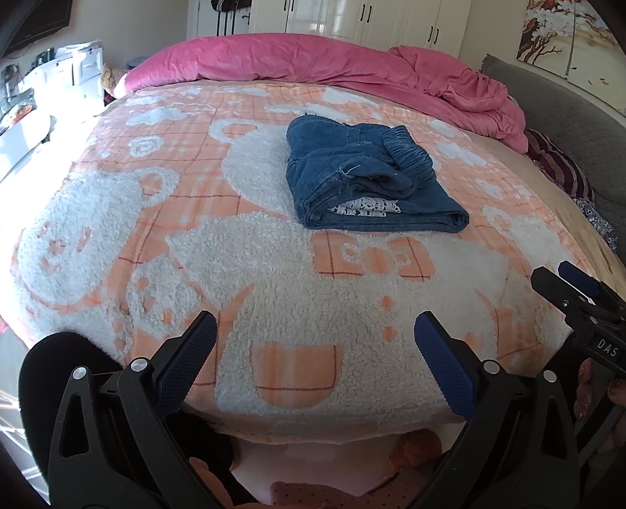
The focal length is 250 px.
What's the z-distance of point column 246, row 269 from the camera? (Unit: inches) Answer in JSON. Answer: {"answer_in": 6.6}
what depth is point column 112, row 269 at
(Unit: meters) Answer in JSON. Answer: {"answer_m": 0.143}
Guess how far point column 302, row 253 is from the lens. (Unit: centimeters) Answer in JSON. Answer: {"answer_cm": 18.3}
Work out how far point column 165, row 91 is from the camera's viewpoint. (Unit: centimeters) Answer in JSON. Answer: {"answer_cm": 49.4}
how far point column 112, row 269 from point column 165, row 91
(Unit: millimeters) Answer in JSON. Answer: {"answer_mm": 656}
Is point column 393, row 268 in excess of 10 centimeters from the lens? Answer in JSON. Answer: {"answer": true}
